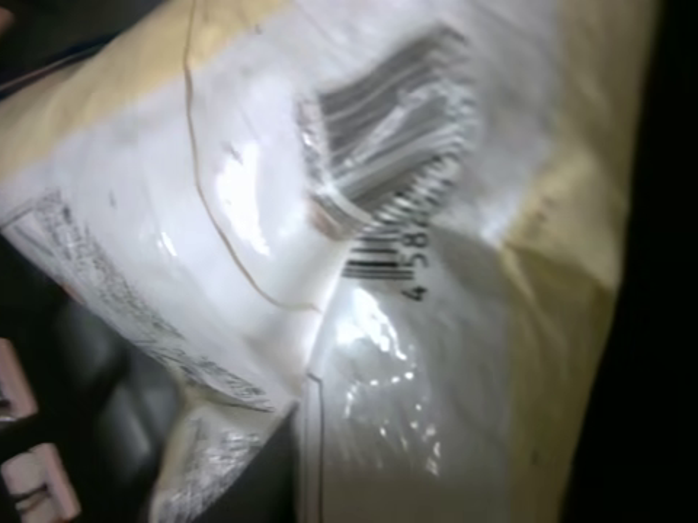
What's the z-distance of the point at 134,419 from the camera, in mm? 156
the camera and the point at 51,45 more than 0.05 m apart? yes
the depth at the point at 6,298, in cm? 15.2
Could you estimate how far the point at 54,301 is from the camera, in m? 0.159
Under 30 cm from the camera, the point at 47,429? yes
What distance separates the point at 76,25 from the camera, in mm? 115
